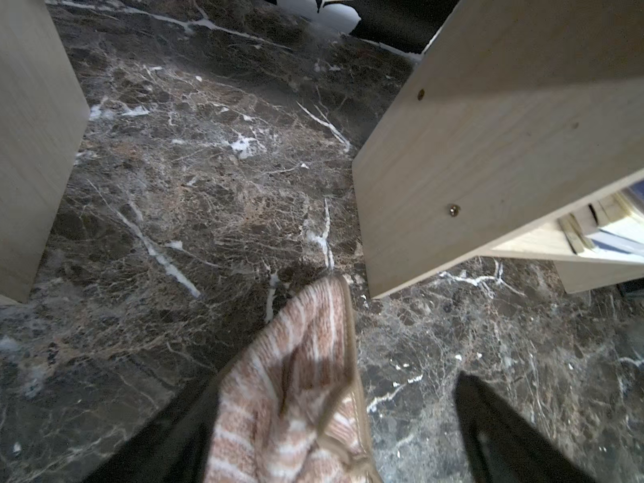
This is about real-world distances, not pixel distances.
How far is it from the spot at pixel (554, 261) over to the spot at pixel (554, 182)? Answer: 37.1 centimetres
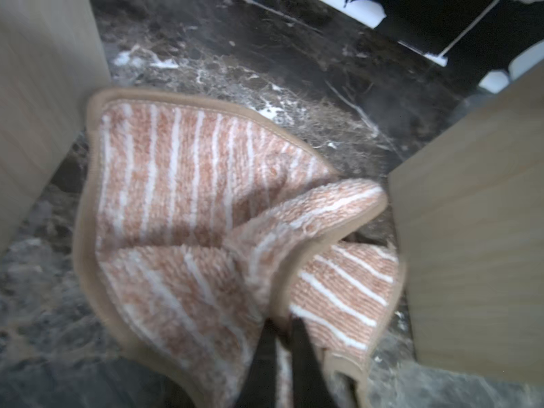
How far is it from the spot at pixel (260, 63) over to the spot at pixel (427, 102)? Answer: 25.0 centimetres
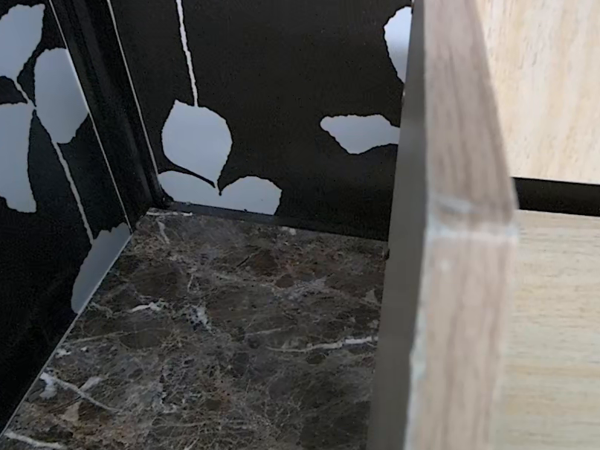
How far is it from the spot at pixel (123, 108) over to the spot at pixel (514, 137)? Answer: 44.4 centimetres
